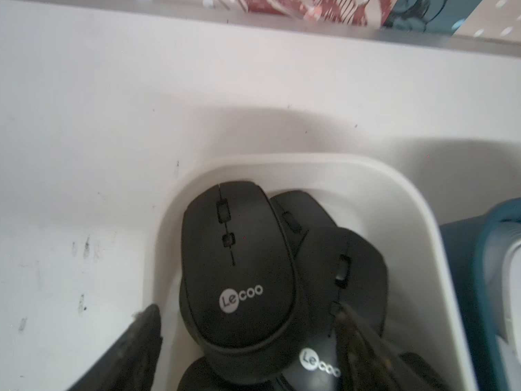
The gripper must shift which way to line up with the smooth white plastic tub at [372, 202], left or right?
Right, I think.

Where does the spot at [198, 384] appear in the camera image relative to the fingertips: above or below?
The spot at [198, 384] appears below the fingertips in the camera image.

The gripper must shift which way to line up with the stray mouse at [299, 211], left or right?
Right, I think.

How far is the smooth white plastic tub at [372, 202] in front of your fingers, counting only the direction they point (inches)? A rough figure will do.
About 3in, forward only.

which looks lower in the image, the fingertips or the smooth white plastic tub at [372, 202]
The fingertips are lower in the image.

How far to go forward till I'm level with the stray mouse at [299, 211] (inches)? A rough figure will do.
Still 3in.

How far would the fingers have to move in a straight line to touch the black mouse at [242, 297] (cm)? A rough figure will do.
That's about 1cm.

